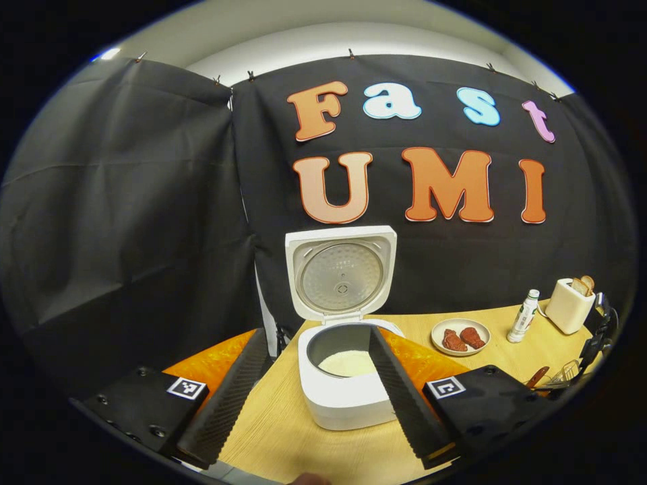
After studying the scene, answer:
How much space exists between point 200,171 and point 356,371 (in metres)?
0.898

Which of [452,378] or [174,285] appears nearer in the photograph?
[452,378]

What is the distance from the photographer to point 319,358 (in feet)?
1.449

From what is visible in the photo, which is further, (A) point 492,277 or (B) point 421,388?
(A) point 492,277

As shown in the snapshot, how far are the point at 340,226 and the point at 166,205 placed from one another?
642mm

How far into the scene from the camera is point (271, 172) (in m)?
0.907

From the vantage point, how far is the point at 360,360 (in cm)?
46.8

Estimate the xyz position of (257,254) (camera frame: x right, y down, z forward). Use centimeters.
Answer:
(-31.5, 6.4, 99.7)

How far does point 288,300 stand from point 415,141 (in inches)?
38.77

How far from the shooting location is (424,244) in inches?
28.55

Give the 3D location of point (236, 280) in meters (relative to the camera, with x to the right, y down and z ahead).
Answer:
(-0.376, 0.187, 0.863)

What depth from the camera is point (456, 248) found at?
26.66 inches

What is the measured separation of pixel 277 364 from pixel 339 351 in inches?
7.34

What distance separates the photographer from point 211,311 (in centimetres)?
70.1

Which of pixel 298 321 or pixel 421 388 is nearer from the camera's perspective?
pixel 421 388

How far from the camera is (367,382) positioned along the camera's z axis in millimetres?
264

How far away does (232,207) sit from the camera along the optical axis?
34.18 inches
